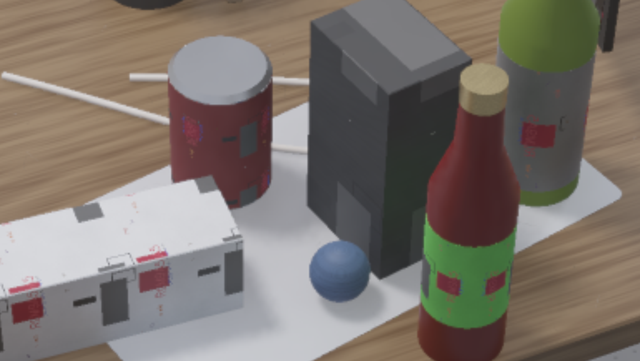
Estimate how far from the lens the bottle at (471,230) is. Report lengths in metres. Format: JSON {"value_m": 1.38}
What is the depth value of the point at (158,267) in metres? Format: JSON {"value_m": 1.45}
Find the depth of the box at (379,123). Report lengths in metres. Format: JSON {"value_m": 1.44}
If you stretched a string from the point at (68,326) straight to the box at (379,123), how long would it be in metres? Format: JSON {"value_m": 0.25}
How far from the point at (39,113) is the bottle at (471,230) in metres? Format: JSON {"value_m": 0.42}
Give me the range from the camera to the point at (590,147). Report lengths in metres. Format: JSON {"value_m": 1.64}
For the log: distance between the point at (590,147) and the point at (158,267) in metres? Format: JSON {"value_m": 0.37}
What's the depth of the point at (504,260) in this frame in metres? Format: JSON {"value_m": 1.42}
